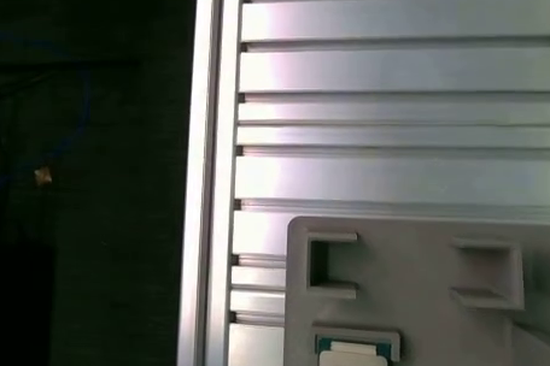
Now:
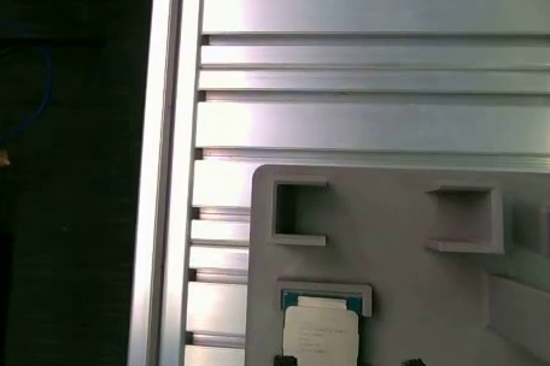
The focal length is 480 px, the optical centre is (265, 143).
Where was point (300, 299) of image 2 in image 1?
[333, 344]
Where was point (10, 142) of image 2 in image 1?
[51, 160]
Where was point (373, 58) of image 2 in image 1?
[399, 115]
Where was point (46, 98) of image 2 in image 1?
[85, 117]
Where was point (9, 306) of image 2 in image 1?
[51, 317]
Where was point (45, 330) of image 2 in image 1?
[85, 340]
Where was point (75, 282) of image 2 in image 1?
[113, 295]
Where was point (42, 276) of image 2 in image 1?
[83, 288]
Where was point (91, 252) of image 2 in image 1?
[128, 266]
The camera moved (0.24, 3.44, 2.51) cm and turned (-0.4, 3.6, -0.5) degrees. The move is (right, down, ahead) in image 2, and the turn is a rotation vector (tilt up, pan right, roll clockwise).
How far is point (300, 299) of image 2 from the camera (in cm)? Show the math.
Same point in image 1: (333, 344)
Lens distortion: small
Corrected for the turn = (333, 344) rotated by (0.4, -3.6, 0.5) degrees = (301, 339)
Parallax in y = 339 - 299 = 40 px
Pixels from centre = 339 - 143 = 196 px
Depth = (focal length × move down - pixels from centre × move ahead) / parallax = (480 × 3.44 - 196 × 2.51) / 40 = (1651.2 - 491.96) / 40 = 1159.24 / 40 = 29.0 cm
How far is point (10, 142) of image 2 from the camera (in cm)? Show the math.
Same point in image 1: (51, 160)
Lens distortion: small
Corrected for the turn = (51, 160) rotated by (0.4, -3.6, 0.5) degrees = (14, 155)
Parallax in y = 155 - 142 = 13 px
Pixels from centre = 155 - 143 = 12 px
Depth = (focal length × move down - pixels from centre × move ahead) / parallax = (480 × 3.44 - 12 × 2.51) / 13 = (1651.2 - 30.12) / 13 = 1621.08 / 13 = 124.7 cm
